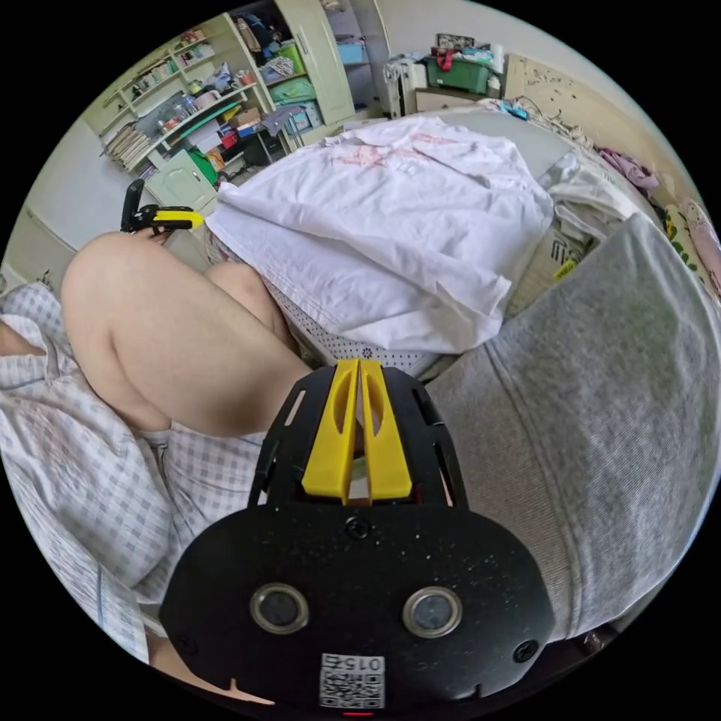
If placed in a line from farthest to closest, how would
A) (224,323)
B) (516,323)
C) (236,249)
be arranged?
(236,249) → (224,323) → (516,323)

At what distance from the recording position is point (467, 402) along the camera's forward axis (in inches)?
5.83

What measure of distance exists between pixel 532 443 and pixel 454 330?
111 mm

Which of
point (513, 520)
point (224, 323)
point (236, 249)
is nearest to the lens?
point (513, 520)

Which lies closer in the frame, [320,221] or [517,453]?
[517,453]

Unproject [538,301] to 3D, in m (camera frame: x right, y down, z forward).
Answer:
(0.152, -0.056, 0.140)

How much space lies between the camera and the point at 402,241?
202 mm

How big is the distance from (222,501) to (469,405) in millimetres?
328

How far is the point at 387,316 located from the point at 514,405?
0.138m

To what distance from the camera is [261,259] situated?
0.894ft

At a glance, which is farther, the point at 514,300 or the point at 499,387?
the point at 514,300

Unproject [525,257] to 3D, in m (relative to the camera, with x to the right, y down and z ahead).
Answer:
(0.208, -0.139, 0.200)

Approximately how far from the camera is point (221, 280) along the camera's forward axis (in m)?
0.246

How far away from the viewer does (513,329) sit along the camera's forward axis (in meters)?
0.143

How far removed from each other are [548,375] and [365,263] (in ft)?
0.658

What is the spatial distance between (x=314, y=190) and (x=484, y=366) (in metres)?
0.326

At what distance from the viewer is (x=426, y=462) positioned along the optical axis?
2.53 inches

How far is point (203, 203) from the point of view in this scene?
1.161m

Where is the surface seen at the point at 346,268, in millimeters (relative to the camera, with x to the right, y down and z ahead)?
(-17, -109, 221)

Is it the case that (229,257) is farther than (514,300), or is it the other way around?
(229,257)

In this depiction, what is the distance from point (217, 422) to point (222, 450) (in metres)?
0.076

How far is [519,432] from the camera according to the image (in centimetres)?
11.1

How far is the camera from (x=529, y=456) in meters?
0.100
